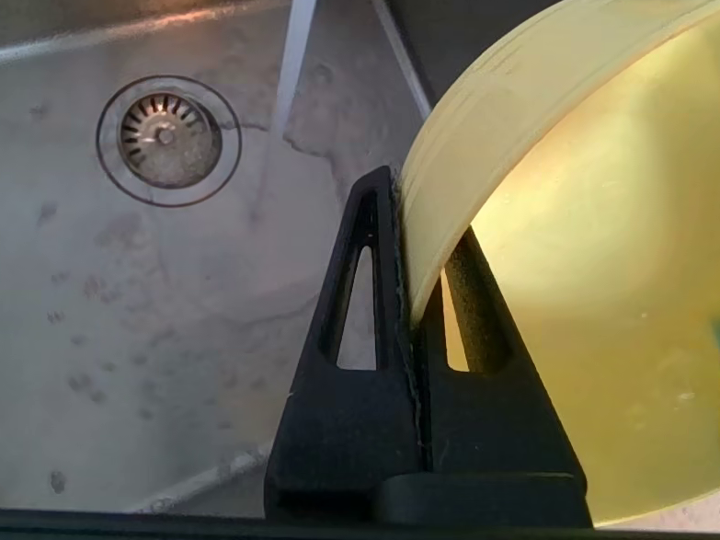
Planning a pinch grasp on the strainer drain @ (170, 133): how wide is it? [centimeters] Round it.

The strainer drain @ (170, 133): about 12 centimeters.

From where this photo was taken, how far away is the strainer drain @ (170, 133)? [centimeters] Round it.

The strainer drain @ (170, 133) sits about 53 centimeters away.

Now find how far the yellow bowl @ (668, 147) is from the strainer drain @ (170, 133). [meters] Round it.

Best guess: 0.44 meters.

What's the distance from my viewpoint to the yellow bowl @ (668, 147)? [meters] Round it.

Estimated at 0.15 meters.

